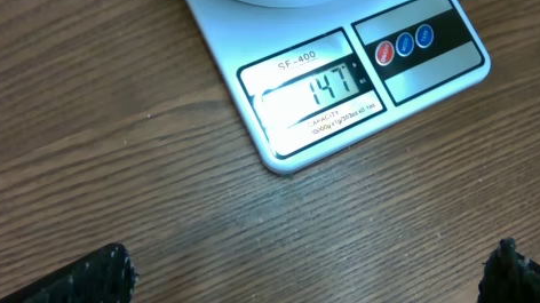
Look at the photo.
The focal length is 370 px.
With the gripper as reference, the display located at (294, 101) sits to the left.
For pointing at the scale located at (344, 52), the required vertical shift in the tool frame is up.
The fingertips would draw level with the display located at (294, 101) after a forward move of 0.12 m.
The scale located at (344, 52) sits 0.21 m from the camera.
